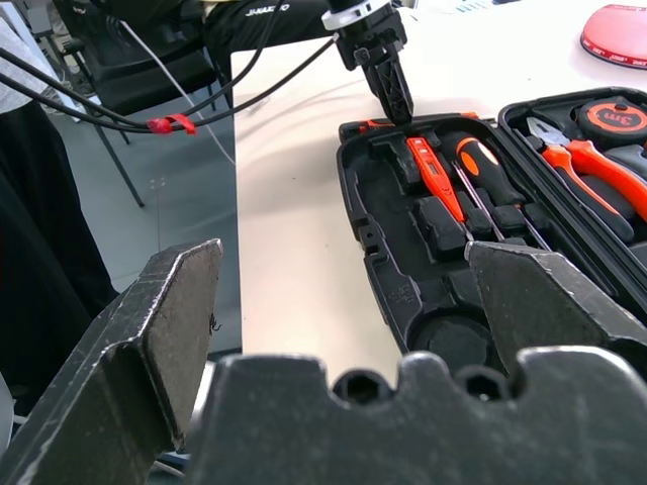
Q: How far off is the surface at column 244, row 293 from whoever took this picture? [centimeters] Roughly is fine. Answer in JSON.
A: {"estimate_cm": 25}
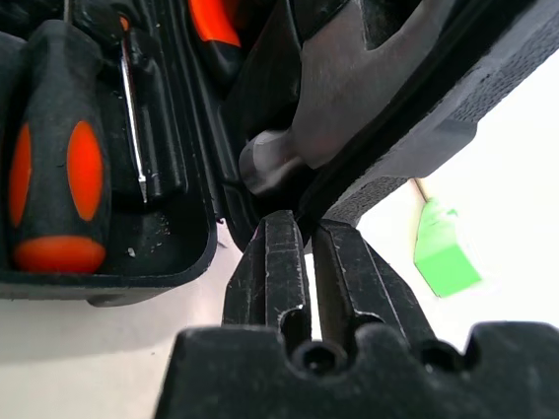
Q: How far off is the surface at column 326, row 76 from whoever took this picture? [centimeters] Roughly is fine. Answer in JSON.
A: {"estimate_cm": 10}
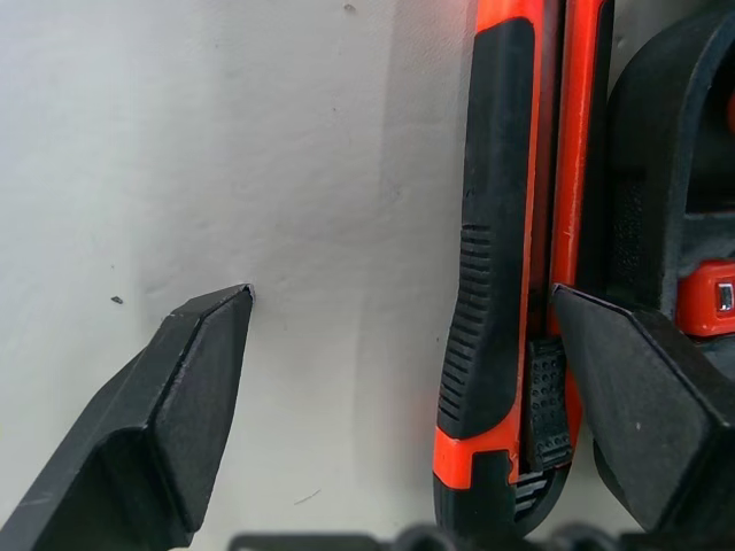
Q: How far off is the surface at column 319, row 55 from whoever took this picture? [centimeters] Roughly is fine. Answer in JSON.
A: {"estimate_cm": 10}
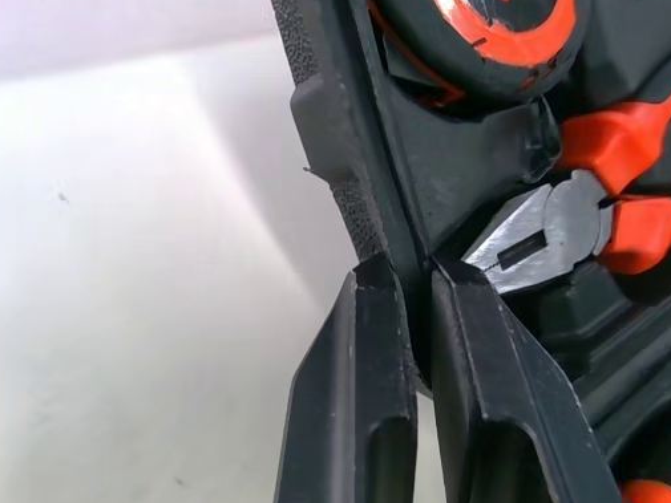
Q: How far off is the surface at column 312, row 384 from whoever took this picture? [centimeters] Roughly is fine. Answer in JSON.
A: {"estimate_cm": 7}
